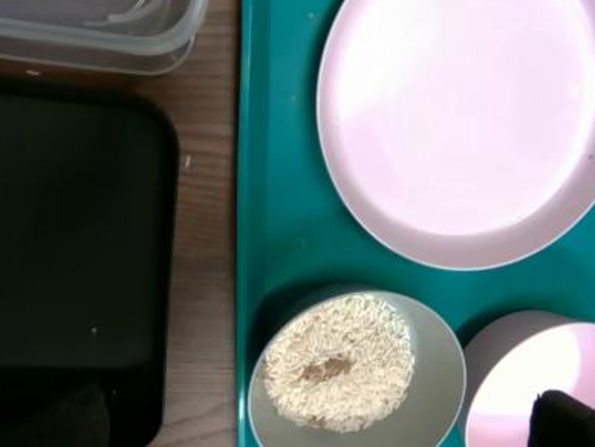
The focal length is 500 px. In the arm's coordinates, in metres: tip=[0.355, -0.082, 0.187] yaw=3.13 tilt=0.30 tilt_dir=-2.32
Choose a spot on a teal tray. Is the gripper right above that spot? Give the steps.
Teal tray: at (308, 248)
Where the gripper would land: (251, 217)
Gap right in the picture ≈ 0.032 m
Gap up in the picture ≈ -0.021 m
Picture right, in the arm's axes = (cos(yaw), sin(yaw)) = (cos(3.13), sin(3.13)) = (-1.000, 0.012)
Picture up, in the arm's axes = (-sin(yaw), cos(yaw)) = (-0.012, -1.000)
Move = gap right × picture right + gap up × picture up = 0.032 × (-1.000, 0.012) + (-0.021) × (-0.012, -1.000) = (-0.032, 0.021) m
Goal = tip + move = (0.355, -0.082) + (-0.032, 0.021) = (0.323, -0.061) m
Length of the move = √((-0.032)² + 0.021²) = 0.038 m
Lined up (within 0.02 m)? 0.038 ≥ 0.02, so no
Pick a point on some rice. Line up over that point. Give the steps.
Rice: at (338, 355)
Where the gripper would land: (251, 217)
Gap right in the picture ≈ 0.048 m
Gap up in the picture ≈ -0.081 m
Picture right, in the arm's axes = (cos(yaw), sin(yaw)) = (cos(3.13), sin(3.13)) = (-1.000, 0.012)
Picture up, in the arm's axes = (-sin(yaw), cos(yaw)) = (-0.012, -1.000)
Move = gap right × picture right + gap up × picture up = 0.048 × (-1.000, 0.012) + (-0.081) × (-0.012, -1.000) = (-0.047, 0.082) m
Goal = tip + move = (0.355, -0.082) + (-0.047, 0.082) = (0.308, 0.000) m
Length of the move = √((-0.047)² + 0.082²) = 0.095 m
Already lined up (within 0.02 m)? 0.095 ≥ 0.02, so no
